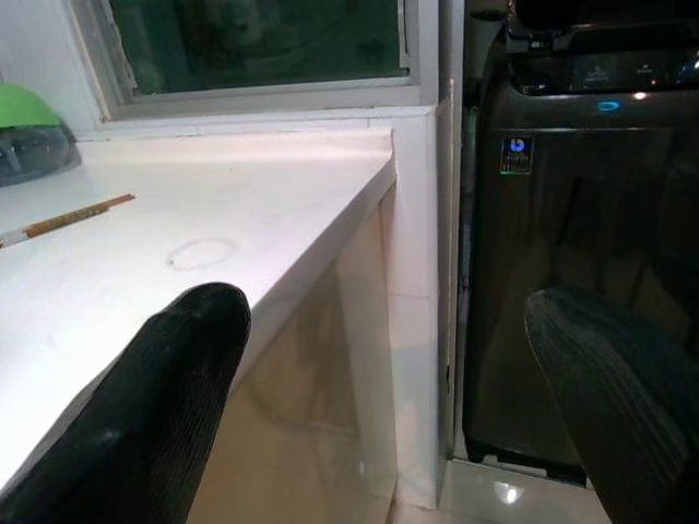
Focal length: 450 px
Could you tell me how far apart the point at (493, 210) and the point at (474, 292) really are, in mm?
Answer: approx. 171 mm
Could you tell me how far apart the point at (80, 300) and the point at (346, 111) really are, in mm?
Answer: approx. 413 mm
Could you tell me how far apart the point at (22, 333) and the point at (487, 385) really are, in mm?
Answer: approx. 865 mm
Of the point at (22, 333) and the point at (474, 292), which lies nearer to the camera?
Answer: the point at (22, 333)
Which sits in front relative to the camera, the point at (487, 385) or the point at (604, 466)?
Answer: the point at (604, 466)
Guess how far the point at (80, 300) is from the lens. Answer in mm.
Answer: approx. 337 mm
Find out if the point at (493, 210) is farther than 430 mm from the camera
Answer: yes
